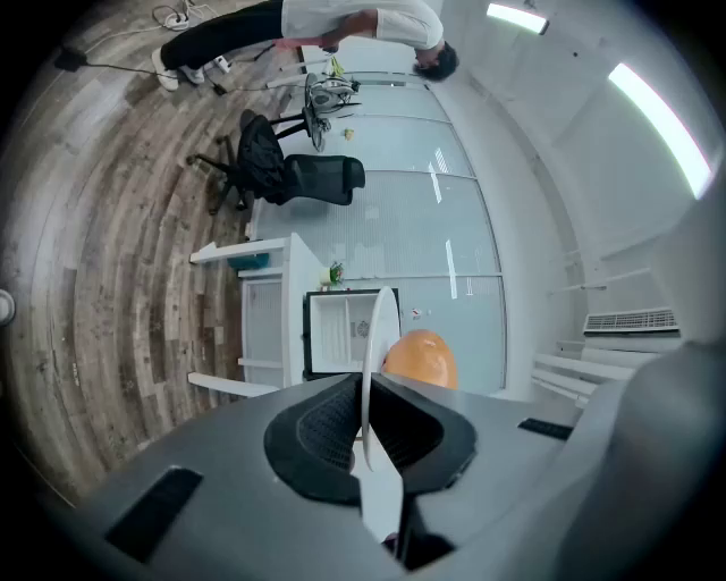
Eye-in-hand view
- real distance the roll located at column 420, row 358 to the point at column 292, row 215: 63.6 inches
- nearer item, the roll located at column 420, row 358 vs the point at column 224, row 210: The roll located at column 420, row 358
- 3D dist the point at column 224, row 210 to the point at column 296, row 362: 49.1 inches
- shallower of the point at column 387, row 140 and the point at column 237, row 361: The point at column 237, row 361
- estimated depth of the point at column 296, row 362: 27.6 inches
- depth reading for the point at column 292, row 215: 54.9 inches
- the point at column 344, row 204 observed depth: 47.0 inches
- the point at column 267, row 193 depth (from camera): 35.8 inches
